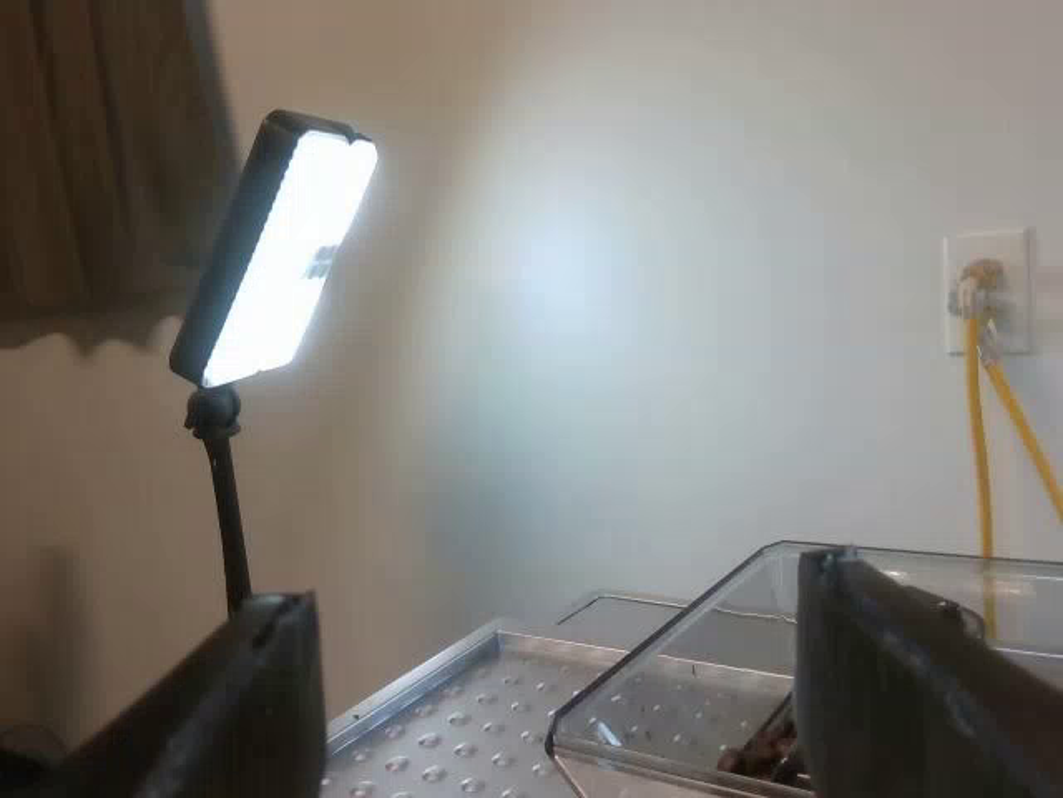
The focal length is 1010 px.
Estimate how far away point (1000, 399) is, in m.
1.015
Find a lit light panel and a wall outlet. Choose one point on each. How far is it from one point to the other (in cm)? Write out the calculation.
Lit light panel: at (279, 250), depth ≈ 102.9 cm
Wall outlet: at (982, 293), depth ≈ 98.9 cm
Gap in the image plane ≈ 69.2 cm
Depth gap = 102.9 - 98.9 = 4.0 cm
Total distance = sqrt(gap in the image plane^2 + depth gap^2) = sqrt(69.2^2 + 4.0^2) = 69.3 cm
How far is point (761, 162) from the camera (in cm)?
113.3
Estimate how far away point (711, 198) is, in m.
1.171
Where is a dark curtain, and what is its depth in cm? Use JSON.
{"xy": [92, 158], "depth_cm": 172.1}
